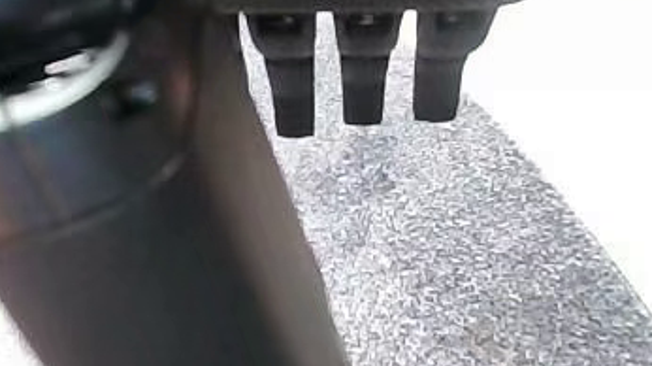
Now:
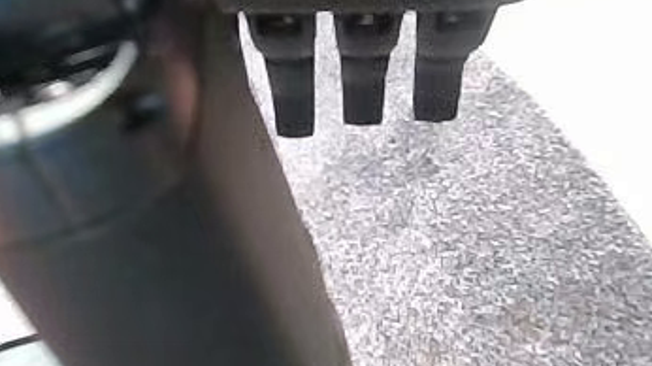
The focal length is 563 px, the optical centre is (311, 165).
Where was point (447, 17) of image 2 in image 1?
on the gripper
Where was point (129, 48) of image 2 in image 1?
on the gripper
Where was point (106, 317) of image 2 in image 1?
on the gripper
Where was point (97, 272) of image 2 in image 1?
on the gripper
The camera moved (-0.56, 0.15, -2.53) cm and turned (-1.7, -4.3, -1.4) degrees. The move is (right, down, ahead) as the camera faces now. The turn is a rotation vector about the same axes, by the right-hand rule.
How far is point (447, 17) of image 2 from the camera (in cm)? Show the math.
In image 1: it moves with the camera, so can't triangulate
Depth ≈ 11.9 cm
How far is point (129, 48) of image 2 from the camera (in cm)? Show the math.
In image 1: it moves with the camera, so can't triangulate
Depth ≈ 4.8 cm
